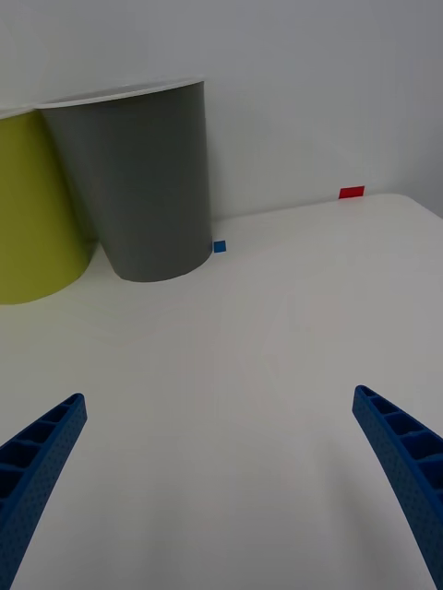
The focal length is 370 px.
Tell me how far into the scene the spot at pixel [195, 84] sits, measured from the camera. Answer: About 395 mm from the camera.
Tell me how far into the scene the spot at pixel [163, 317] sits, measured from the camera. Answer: About 430 mm from the camera.
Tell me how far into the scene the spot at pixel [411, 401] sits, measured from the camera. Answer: About 286 mm from the camera.
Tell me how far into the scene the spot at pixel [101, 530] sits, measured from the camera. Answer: About 239 mm from the camera.
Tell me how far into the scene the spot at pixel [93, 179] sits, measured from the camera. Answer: About 414 mm from the camera.
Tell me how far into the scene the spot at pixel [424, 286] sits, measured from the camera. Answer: About 406 mm from the camera.
